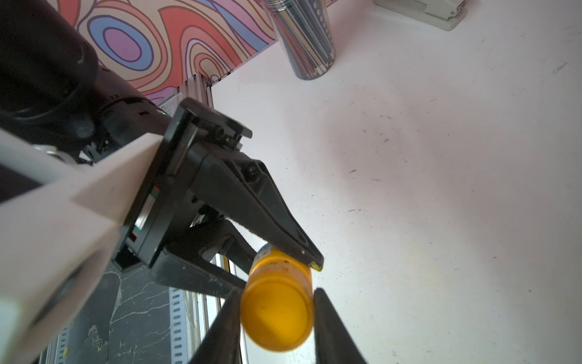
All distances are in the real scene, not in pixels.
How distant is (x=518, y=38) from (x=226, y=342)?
17.88 inches

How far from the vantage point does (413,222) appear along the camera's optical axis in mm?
283

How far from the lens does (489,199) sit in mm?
262

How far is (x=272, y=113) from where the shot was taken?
41.6 centimetres

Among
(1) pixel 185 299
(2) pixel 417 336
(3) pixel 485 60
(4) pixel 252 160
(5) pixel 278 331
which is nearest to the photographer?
(5) pixel 278 331

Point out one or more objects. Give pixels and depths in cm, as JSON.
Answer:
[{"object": "lid", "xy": [277, 318], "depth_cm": 8.6}]

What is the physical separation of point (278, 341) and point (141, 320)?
1.562ft

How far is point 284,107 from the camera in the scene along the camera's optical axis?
41.0 cm

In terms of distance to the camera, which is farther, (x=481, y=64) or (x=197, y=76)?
(x=197, y=76)

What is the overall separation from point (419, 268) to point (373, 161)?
0.143 meters

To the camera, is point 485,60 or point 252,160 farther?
point 485,60

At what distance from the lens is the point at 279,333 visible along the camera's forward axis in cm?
8.6

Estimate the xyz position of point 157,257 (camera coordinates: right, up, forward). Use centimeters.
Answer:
(-7.3, -3.9, 11.2)

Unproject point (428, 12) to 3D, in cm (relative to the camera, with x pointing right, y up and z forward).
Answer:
(20.9, 24.2, 33.3)

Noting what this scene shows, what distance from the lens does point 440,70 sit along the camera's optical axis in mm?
320

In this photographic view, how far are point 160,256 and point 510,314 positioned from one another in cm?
33.3

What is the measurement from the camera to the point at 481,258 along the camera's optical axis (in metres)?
0.250

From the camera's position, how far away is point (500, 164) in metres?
0.267
